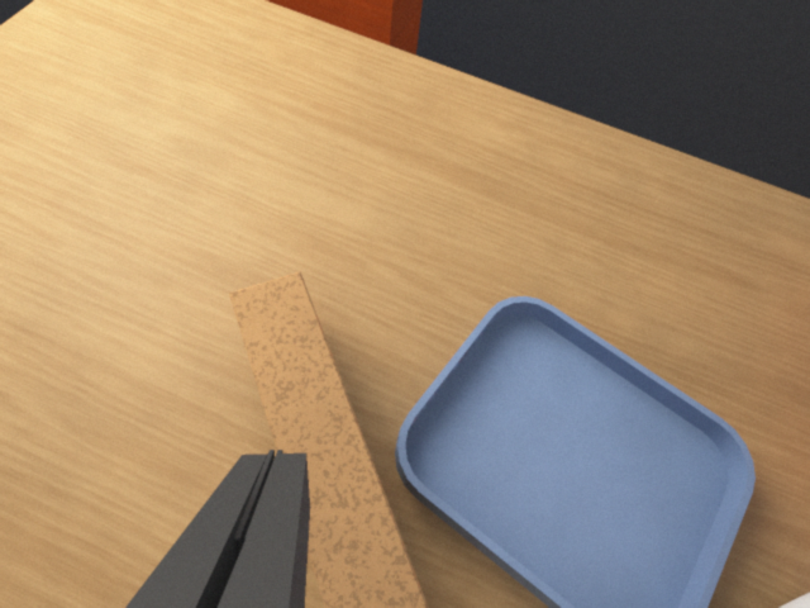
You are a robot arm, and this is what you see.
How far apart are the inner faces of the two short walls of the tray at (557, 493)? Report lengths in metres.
approx. 0.12 meters
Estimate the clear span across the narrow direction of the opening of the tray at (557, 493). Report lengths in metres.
approx. 0.10 meters
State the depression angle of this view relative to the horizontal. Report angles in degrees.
approx. 62 degrees
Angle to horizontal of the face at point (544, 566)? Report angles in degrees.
approx. 0 degrees
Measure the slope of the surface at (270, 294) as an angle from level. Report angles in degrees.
approx. 0 degrees
